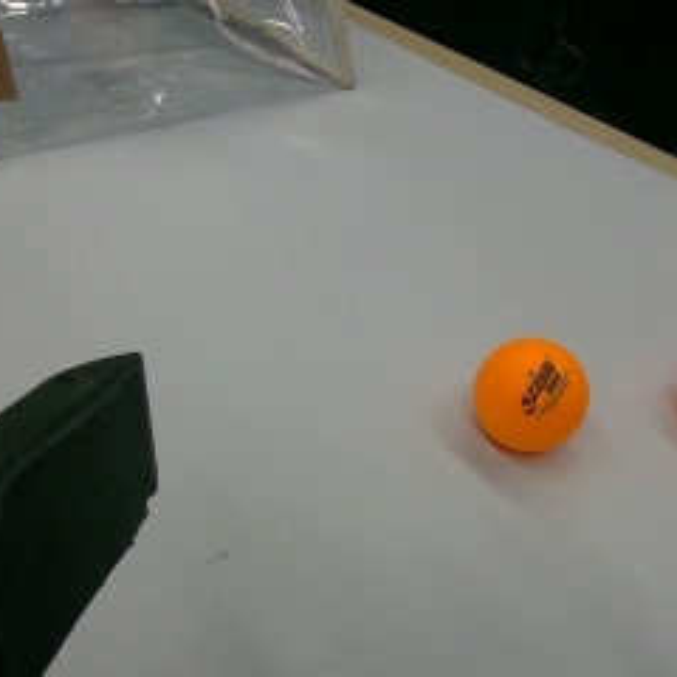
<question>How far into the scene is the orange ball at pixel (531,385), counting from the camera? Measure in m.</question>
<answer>0.199</answer>
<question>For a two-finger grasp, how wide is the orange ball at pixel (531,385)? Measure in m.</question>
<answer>0.037</answer>
